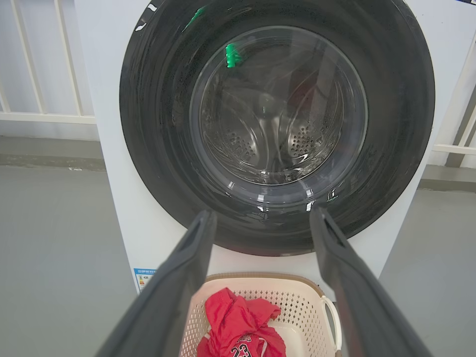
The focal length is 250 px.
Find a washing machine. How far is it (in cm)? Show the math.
Pixel: (271, 99)
Opposite edges: (102, 148), (430, 148)
Size in the image = 430 - 102 = 328 px
Physical size ≈ 52.4 cm
Distance = focal length × physical size / size in the image = 250 × 52.4 / 328 = 39.9 cm
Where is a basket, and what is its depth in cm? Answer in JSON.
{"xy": [302, 325], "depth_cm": 54.5}
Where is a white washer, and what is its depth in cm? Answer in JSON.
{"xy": [113, 19], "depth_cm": 30.9}
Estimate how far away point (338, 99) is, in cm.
40.1
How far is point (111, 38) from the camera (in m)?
0.318
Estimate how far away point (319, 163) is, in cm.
47.0
